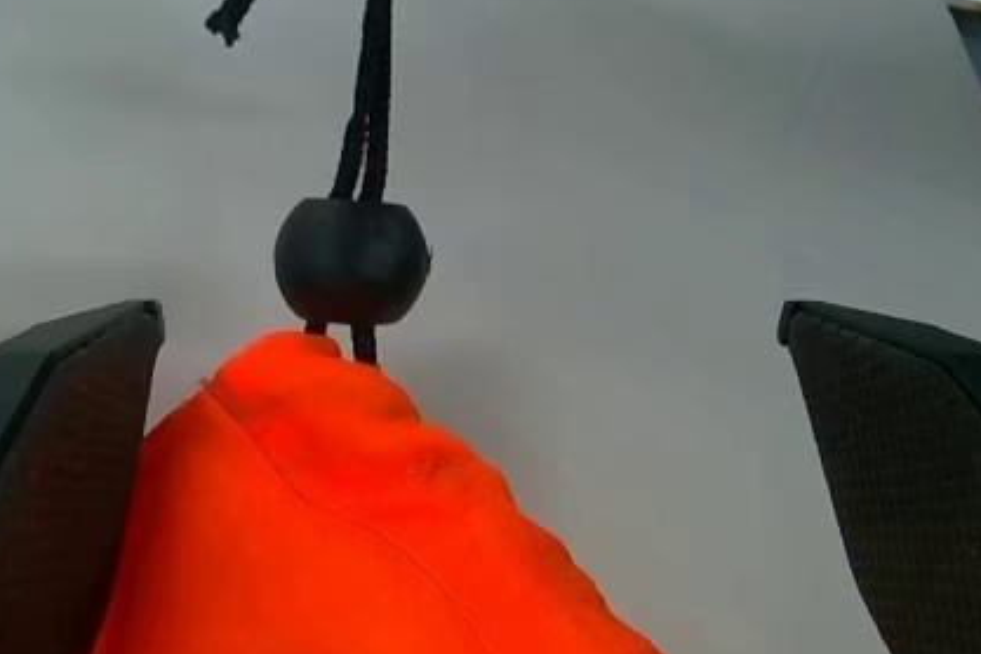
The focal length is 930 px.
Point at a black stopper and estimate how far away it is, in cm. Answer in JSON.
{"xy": [349, 259], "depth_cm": 10.1}
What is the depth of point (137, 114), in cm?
15.3
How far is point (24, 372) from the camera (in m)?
0.076
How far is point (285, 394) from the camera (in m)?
0.095
